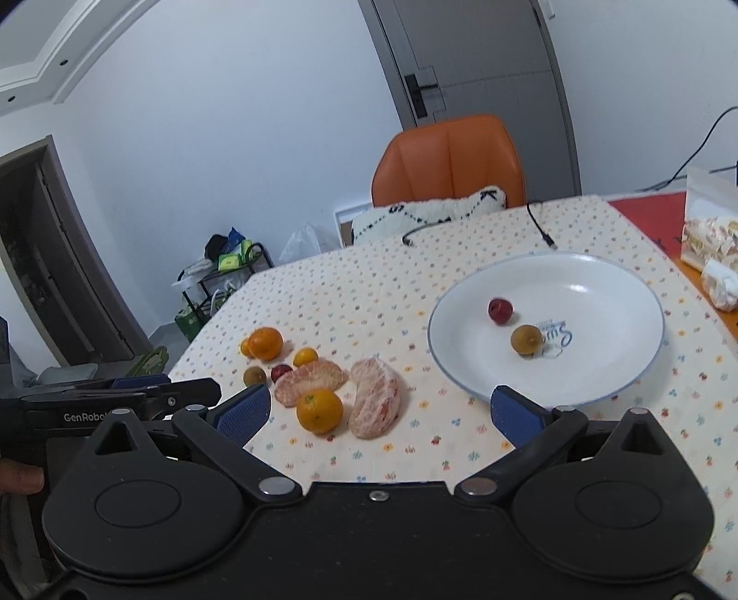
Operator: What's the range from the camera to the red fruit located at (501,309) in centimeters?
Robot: Approx. 31 centimetres.
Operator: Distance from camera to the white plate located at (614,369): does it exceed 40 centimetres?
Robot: Nope.
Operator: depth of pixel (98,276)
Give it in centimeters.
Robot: Approx. 204 centimetres.
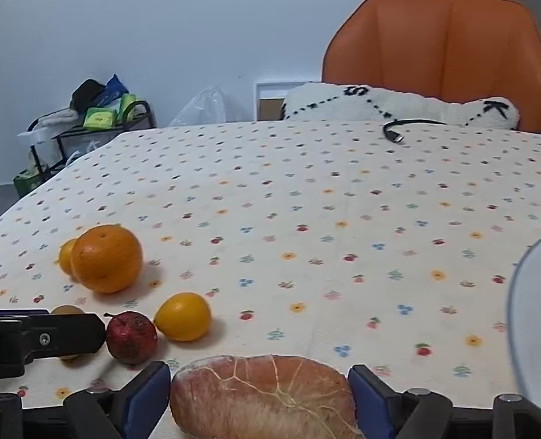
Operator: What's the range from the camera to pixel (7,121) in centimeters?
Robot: Approx. 213 centimetres.
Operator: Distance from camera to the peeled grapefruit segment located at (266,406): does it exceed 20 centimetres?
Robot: Nope.
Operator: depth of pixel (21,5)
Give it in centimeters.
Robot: Approx. 172 centimetres.
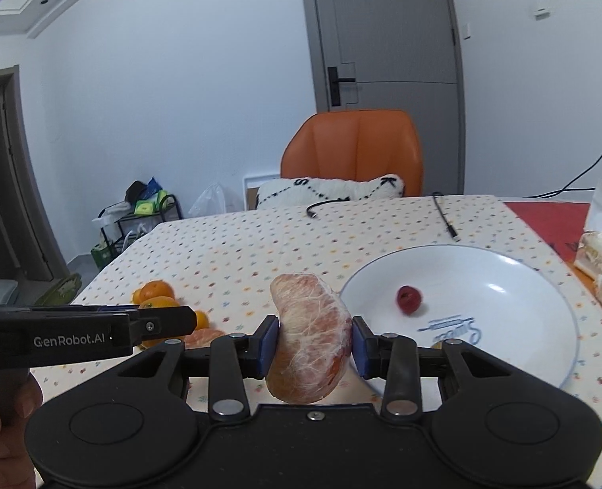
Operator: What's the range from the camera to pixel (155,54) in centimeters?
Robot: Approx. 147 centimetres.
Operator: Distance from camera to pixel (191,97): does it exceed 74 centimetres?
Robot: Yep.
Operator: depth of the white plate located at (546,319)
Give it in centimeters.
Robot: Approx. 18 centimetres.
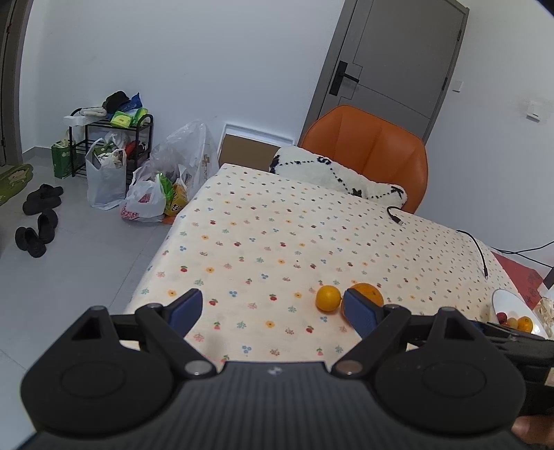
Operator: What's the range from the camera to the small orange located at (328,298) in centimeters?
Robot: Approx. 23 centimetres.
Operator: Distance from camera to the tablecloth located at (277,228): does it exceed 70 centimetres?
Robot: Nope.
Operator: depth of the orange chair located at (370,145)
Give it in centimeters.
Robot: Approx. 89 centimetres.
